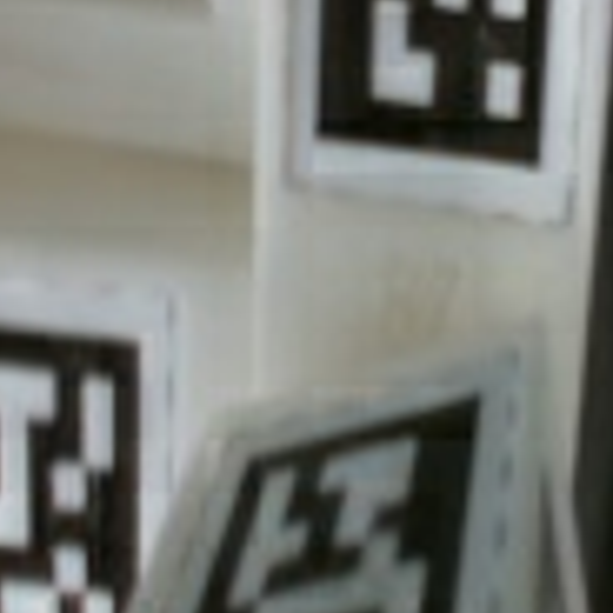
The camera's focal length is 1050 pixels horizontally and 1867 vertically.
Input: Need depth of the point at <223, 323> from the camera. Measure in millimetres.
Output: 95 mm
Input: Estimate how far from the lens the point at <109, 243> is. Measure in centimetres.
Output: 9.5 cm
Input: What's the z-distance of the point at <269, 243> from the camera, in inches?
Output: 3.7 in
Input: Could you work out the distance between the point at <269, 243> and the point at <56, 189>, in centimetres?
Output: 2.0 cm
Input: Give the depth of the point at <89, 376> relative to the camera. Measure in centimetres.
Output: 9.7 cm
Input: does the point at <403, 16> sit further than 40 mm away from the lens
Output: yes
